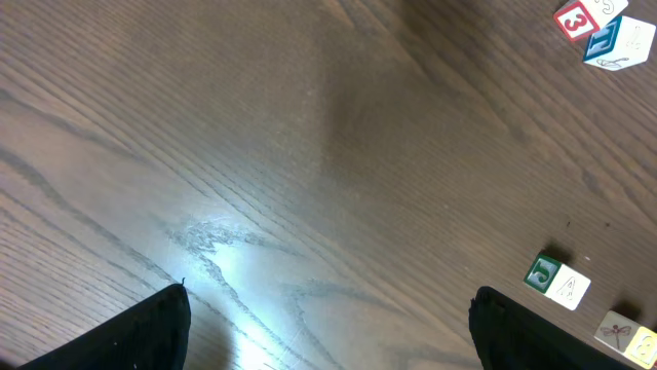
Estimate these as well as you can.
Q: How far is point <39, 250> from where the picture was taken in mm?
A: 263 mm
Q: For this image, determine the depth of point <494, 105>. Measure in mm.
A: 285 mm
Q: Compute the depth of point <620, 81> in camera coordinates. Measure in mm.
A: 292 mm
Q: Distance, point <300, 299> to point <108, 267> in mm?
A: 158 mm
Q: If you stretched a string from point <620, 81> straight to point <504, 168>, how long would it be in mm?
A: 130 mm
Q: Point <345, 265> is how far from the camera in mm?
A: 284 mm
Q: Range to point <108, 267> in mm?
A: 268 mm
